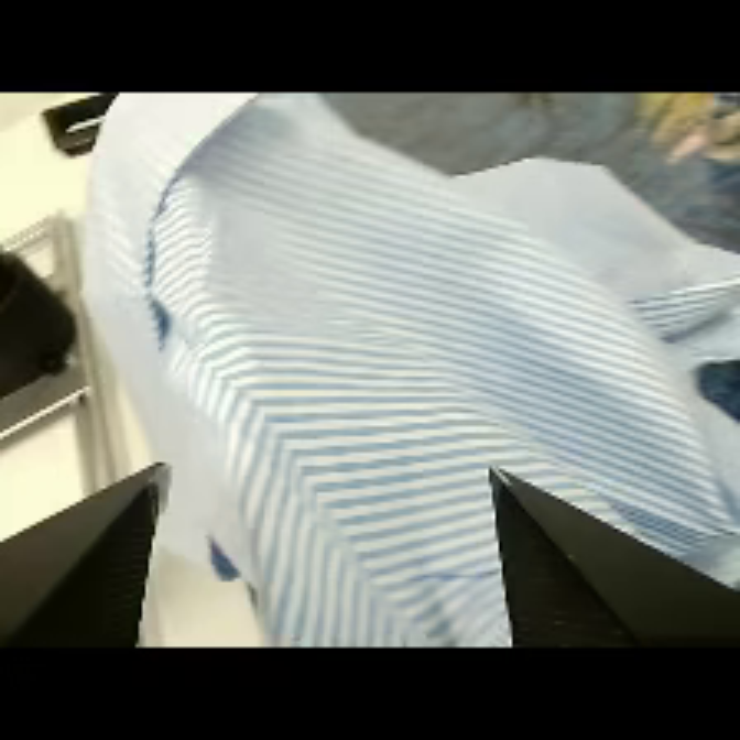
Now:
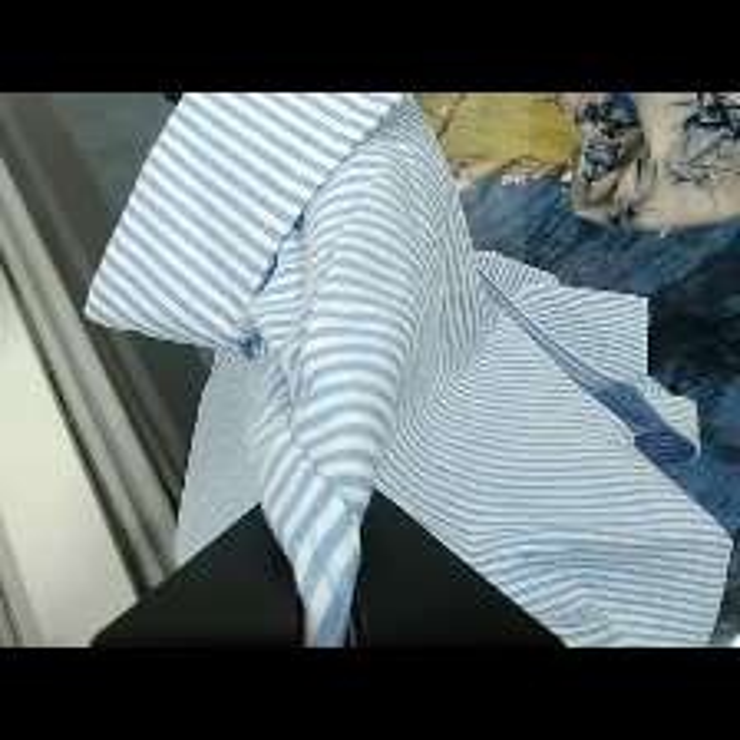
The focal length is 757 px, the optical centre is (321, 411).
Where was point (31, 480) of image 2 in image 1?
[132, 430]
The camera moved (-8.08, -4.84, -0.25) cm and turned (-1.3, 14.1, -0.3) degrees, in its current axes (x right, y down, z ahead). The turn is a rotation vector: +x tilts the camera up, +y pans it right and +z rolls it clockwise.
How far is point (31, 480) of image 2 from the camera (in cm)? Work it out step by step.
Same point in image 1: (132, 430)
Lens distortion: small
Without the rotation = (132, 430) rotated by (1.3, -14.1, 0.3) degrees = (-83, 412)
Parallax in x = -83 - 31 = -114 px
Pixels from centre = -83 - 321 = -404 px
Depth = (focal length * move right - pixels from centre * move ahead) / parallax = (757 * (-8.08) - (-404) * (-0.25)) / (-114) = (-6116.56 - 101) / (-114) = -6217.56 / (-114) = 54.5 cm
